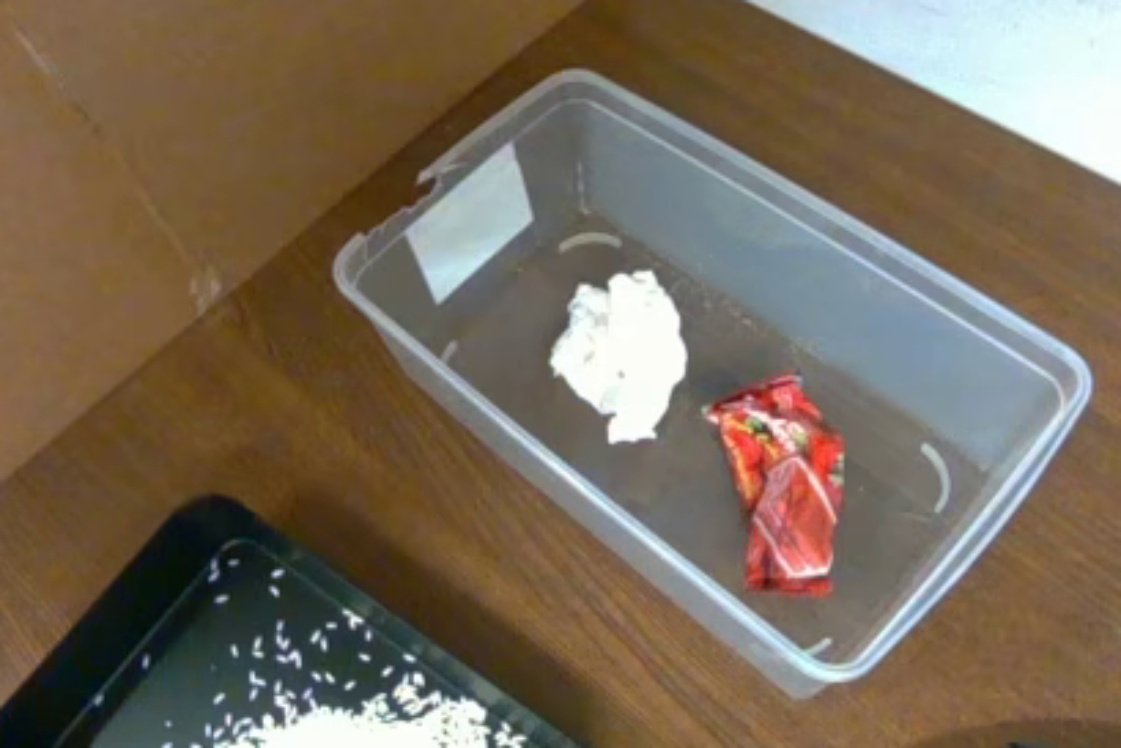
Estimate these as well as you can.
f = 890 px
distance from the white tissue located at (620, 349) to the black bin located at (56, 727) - 345mm
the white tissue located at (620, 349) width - 70mm
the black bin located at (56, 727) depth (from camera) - 437mm
